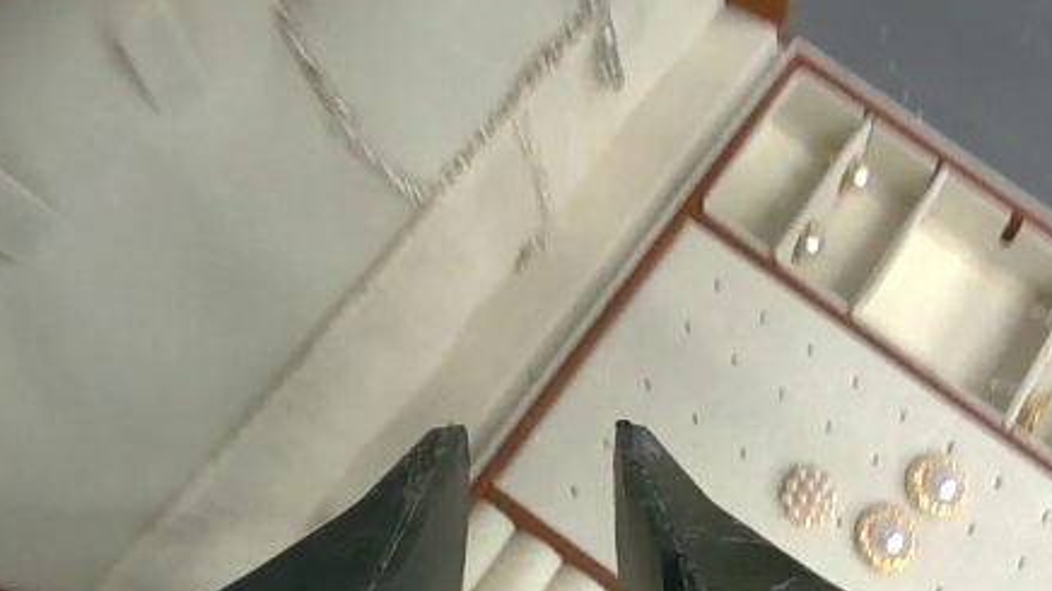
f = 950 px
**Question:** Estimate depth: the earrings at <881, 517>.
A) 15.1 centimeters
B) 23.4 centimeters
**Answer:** B) 23.4 centimeters

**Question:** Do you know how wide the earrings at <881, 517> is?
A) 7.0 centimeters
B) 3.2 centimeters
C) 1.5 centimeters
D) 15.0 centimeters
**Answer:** C) 1.5 centimeters

